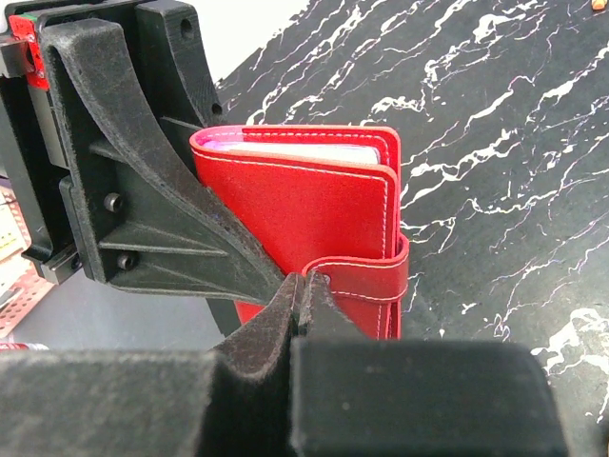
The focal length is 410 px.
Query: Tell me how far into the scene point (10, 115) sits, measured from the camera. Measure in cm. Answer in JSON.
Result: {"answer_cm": 13}
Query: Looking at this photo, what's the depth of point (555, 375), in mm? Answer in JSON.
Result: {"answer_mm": 340}
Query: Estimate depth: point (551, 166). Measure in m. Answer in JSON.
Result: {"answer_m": 0.39}
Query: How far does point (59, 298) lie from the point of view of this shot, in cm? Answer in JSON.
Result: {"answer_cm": 70}
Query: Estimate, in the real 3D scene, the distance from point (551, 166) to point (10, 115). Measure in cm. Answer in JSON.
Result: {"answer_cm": 43}
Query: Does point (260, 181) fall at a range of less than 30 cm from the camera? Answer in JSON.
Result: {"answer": true}
